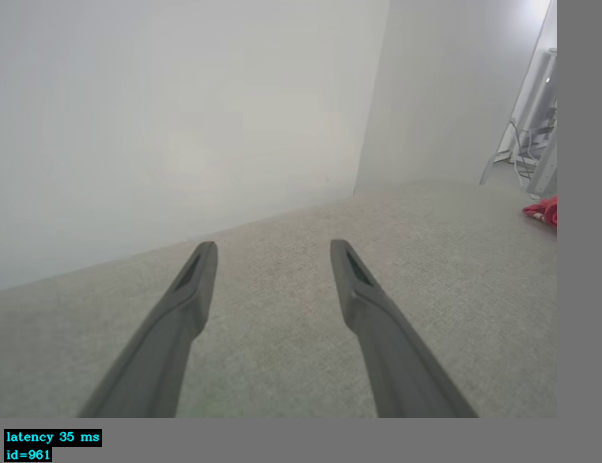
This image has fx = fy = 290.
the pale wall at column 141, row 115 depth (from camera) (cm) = 36.3
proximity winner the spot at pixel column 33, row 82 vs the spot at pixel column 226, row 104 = spot at pixel column 33, row 82
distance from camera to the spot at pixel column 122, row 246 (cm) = 42.2
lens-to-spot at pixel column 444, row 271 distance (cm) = 25.5
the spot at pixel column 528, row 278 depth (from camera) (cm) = 25.2
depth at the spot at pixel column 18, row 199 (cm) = 32.5
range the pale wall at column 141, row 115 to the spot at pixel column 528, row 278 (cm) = 46.0
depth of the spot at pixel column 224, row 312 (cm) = 21.3
